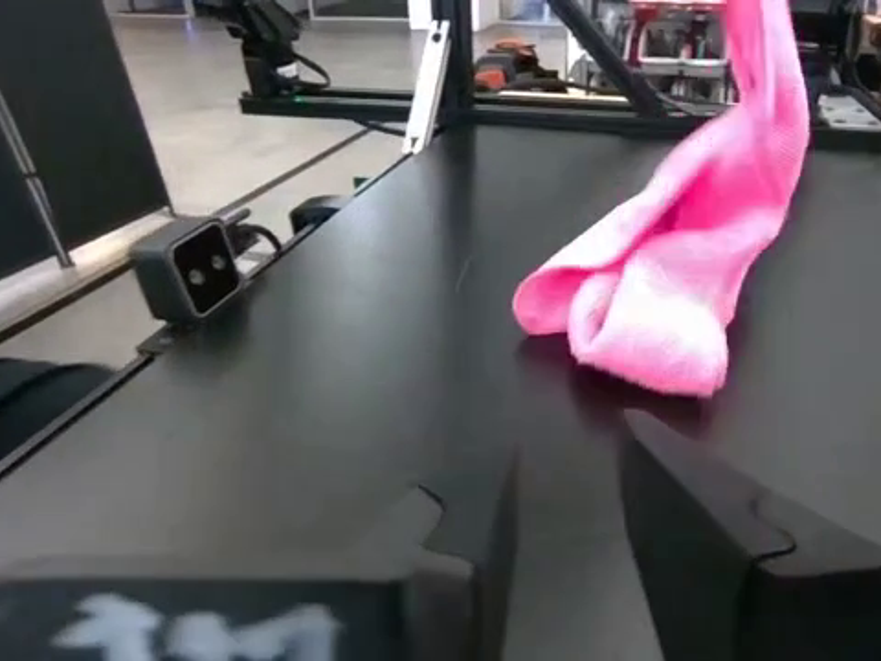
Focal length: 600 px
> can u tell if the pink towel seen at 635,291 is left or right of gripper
The pink towel seen at 635,291? right.
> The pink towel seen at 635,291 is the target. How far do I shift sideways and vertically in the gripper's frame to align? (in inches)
It's 1.9 inches to the right and 1.0 inches down.
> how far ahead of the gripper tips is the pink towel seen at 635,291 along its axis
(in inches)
Roughly 7.0 inches.
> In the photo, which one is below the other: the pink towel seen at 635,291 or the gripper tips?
In the photo, the gripper tips are below the pink towel seen at 635,291.
